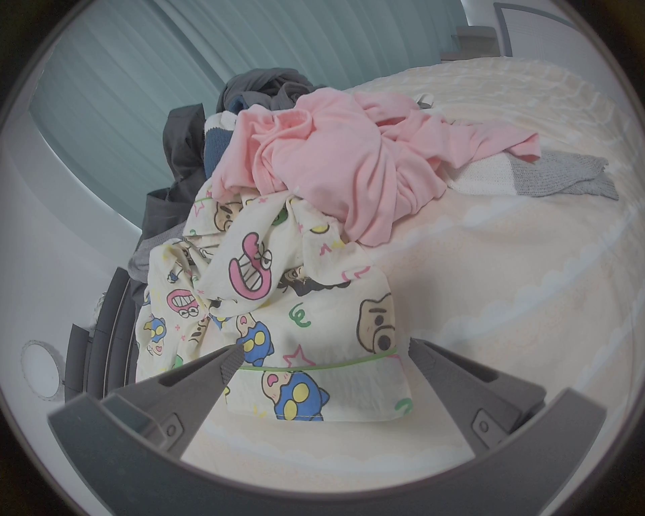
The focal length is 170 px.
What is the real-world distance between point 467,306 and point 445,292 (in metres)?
0.02

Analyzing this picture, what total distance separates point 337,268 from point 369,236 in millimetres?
33

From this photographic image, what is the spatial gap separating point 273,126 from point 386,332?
18.1cm

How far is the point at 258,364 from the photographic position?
0.409 feet

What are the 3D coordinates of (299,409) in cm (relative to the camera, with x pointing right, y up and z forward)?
(-1.6, -10.4, 9.6)

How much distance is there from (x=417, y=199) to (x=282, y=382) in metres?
0.17

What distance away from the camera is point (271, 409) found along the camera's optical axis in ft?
0.34

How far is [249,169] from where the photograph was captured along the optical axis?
13.2cm

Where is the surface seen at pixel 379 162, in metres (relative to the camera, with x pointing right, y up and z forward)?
(0.037, 0.061, 0.101)

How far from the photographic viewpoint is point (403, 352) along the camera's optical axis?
0.09 metres

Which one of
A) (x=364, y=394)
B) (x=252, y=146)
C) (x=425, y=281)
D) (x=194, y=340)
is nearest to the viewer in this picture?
(x=364, y=394)

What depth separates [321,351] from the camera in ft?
0.36

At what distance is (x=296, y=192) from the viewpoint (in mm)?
118

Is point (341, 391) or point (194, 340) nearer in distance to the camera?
point (341, 391)

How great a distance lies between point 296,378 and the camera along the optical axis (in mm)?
108

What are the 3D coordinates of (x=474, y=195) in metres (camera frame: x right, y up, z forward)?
(0.132, 0.054, 0.116)

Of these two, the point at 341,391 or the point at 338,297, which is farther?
the point at 338,297

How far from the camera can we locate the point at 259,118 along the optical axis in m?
0.13

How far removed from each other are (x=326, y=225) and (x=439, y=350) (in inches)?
3.74

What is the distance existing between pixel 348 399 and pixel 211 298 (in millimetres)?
134

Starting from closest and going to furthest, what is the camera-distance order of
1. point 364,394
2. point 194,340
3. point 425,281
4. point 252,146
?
point 364,394 → point 425,281 → point 252,146 → point 194,340

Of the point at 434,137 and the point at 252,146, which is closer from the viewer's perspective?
the point at 434,137

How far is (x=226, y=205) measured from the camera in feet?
0.50
